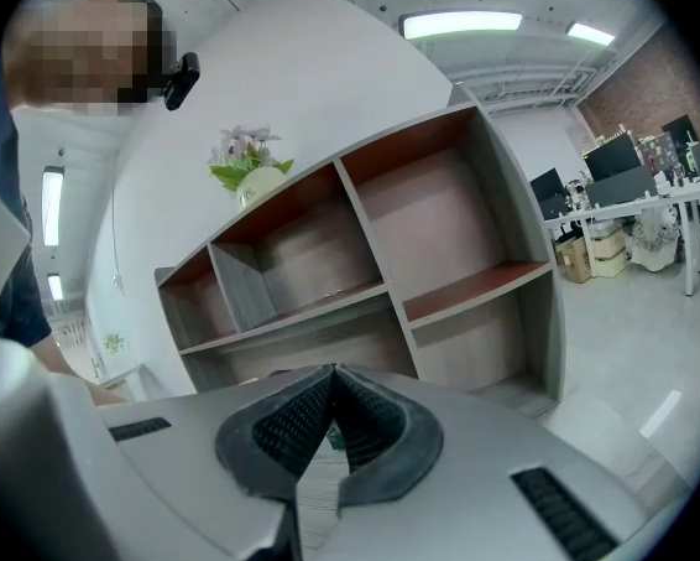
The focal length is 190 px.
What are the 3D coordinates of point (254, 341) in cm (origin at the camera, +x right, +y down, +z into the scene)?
(-27.8, 18.0, 49.4)

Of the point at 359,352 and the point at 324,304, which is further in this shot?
the point at 359,352

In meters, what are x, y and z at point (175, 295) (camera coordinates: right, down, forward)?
(-0.554, 0.052, 0.454)

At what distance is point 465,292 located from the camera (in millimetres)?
280

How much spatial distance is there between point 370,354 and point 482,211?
0.403 metres

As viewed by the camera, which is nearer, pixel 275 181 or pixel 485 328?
pixel 275 181

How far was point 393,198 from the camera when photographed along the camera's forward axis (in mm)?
374

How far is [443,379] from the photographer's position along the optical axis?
15.39 inches

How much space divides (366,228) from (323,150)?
0.909ft

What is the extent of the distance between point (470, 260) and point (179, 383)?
4.130 ft

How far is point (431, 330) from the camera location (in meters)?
0.387

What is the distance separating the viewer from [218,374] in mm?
510

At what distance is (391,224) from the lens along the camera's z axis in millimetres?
382

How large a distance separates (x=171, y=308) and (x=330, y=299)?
51.9 centimetres

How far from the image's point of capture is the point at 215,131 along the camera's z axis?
44.9 cm

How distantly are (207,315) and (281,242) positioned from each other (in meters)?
0.388

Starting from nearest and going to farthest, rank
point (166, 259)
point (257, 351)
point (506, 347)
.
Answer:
point (506, 347) → point (257, 351) → point (166, 259)

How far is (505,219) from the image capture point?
0.956 ft

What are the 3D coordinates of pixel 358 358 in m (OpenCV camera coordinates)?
(0.020, 0.187, 0.431)

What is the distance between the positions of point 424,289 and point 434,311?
125mm

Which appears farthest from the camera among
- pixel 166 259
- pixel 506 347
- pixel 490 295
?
pixel 166 259

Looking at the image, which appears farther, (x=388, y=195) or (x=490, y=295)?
(x=388, y=195)

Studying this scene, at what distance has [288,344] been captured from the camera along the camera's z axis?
0.469 metres
